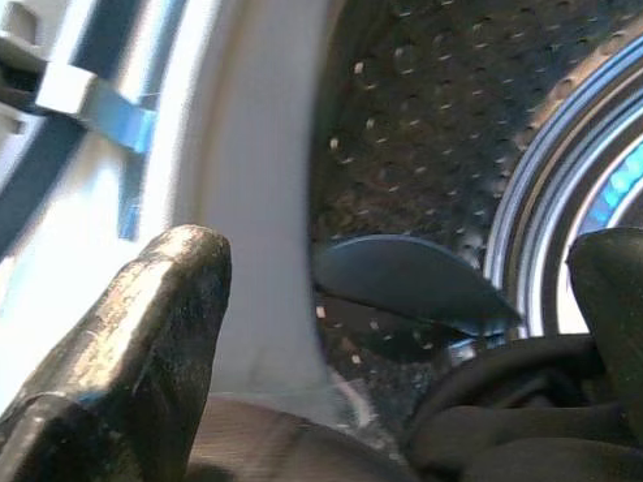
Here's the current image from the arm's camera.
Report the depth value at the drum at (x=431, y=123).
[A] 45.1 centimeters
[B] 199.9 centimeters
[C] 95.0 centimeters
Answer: A
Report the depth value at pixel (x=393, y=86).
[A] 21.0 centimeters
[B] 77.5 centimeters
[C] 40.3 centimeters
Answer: C
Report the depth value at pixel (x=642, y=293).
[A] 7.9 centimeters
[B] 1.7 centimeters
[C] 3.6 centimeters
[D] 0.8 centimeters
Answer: A
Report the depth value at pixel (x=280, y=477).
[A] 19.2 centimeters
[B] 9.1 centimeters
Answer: B
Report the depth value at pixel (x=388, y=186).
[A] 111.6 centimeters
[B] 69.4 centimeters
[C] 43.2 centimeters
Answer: C
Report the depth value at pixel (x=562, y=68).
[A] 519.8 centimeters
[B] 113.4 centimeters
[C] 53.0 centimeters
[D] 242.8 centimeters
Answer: C
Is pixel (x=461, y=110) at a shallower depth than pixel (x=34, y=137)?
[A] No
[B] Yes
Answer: A
